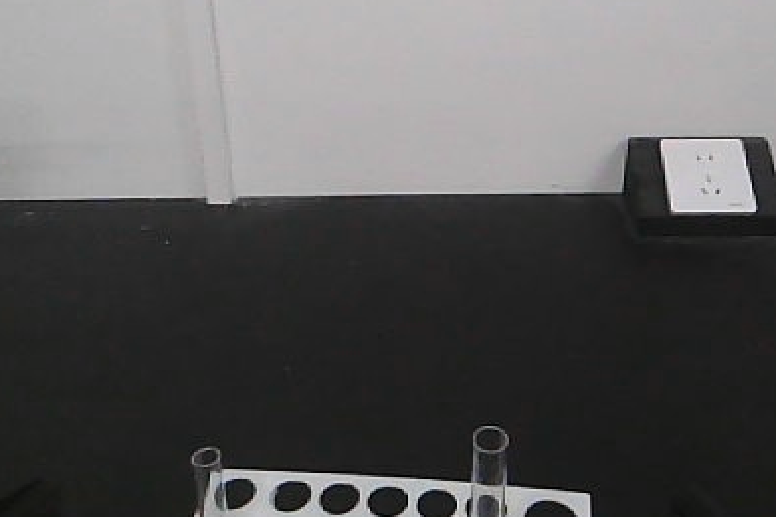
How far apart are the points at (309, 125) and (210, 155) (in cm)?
10.7
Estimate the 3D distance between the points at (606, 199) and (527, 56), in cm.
18.2
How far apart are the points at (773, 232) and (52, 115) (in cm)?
75.3
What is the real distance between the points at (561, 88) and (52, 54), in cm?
52.1
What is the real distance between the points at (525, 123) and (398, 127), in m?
0.133
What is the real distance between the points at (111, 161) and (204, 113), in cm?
12.6
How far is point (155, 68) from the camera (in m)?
0.990
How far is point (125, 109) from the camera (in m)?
1.013
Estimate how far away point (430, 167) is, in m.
1.045
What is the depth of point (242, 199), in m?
1.046
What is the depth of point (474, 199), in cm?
105.2
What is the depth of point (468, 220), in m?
1.002
